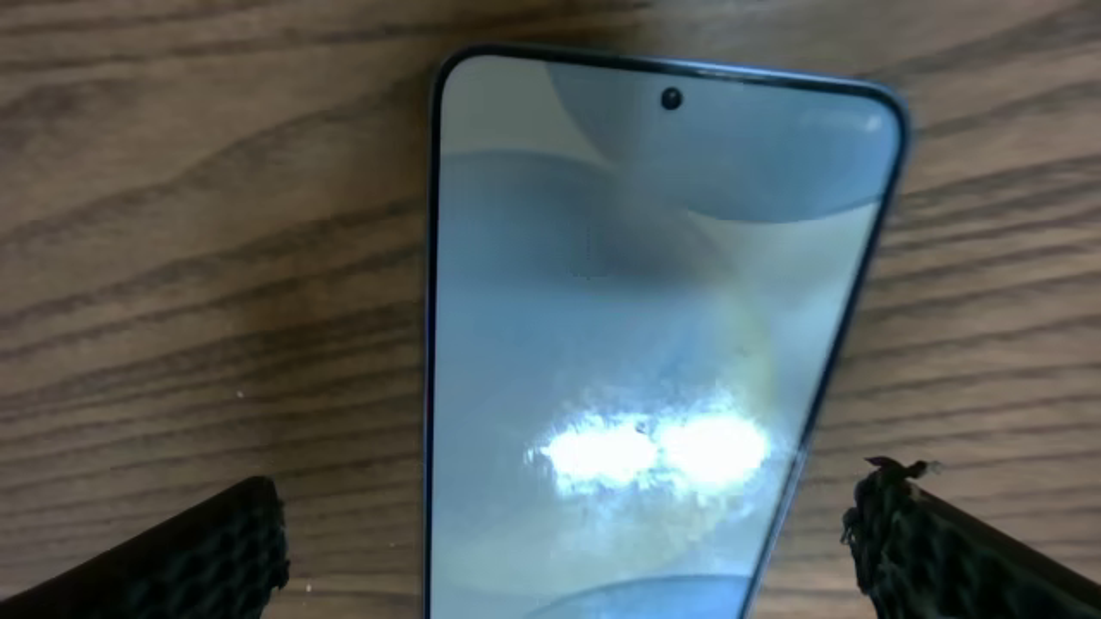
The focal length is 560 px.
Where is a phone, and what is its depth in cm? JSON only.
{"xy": [659, 196], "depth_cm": 9.2}
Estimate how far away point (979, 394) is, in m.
0.111
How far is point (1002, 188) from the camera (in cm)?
9.5
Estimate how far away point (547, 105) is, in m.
0.089
